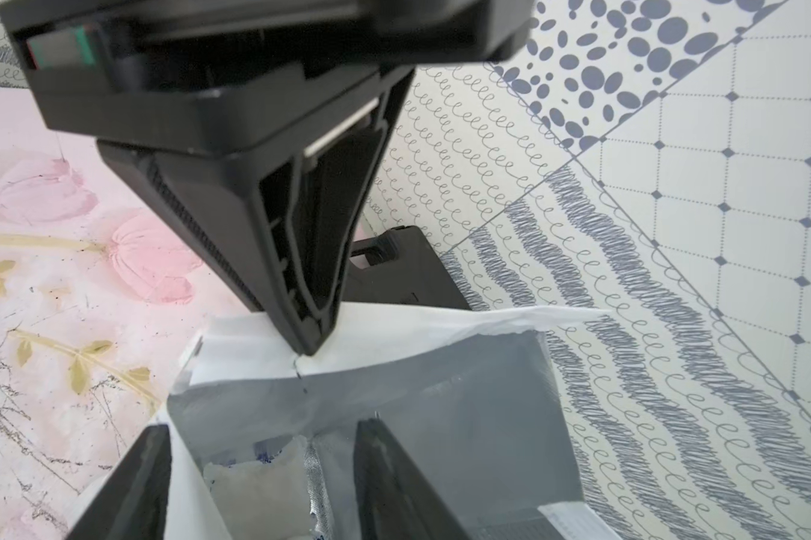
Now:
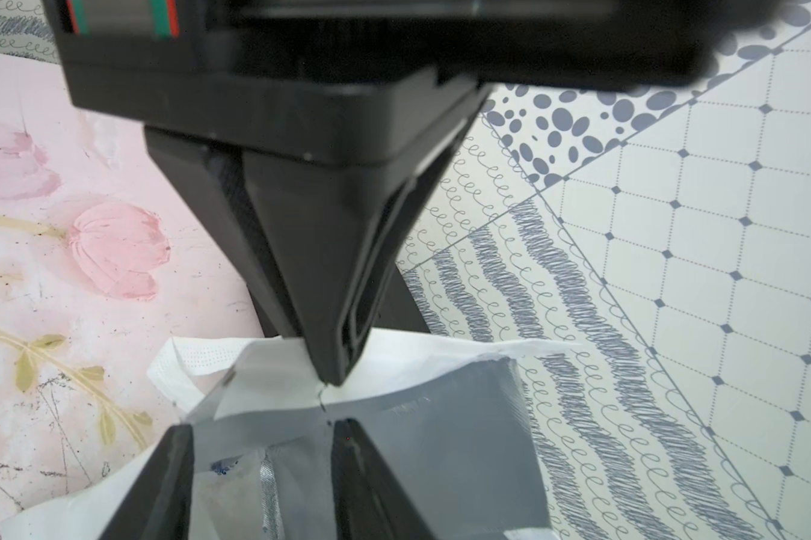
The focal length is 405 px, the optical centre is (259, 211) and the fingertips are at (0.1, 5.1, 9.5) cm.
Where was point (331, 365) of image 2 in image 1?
[294, 336]
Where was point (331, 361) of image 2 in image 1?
[292, 331]
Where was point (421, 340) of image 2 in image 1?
[404, 312]
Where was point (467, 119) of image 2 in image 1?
[381, 99]
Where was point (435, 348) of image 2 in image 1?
[421, 319]
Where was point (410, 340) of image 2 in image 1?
[392, 312]
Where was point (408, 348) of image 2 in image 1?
[390, 320]
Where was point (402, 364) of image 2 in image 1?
[387, 335]
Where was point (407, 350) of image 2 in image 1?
[390, 322]
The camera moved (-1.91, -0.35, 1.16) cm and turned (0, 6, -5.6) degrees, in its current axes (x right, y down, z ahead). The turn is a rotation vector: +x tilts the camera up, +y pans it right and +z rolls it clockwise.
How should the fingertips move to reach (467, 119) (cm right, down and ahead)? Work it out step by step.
In image 1: (381, 99)
Lens distortion: small
Corrected for the turn = (381, 99) rotated by (0, -6, 5.6) degrees = (346, 112)
Disparity in x = 346 - 467 = -121 px
Pixels from centre = 346 - 259 = 87 px
Depth = (focal length * move right - pixels from centre * move ahead) / disparity = (405 * (-1.91) - 87 * 1.16) / (-121) = (-773.55 - 100.92) / (-121) = -874.47 / (-121) = 7.2 cm
Right of the camera = (x - centre x) * depth / focal length = (467 - 259) * 7.2 / 405 = 3.7 cm
Down from the camera = (y - centre y) * depth / focal length = (119 - 211) * 7.2 / 405 = -1.6 cm
Offset = (right, down, depth) - fingertips = (3.7, -1.6, 7.2) - (0.1, 5.1, 9.5) = (3.6, -6.7, -2.3) cm
Would the fingertips close on that exact spot? no
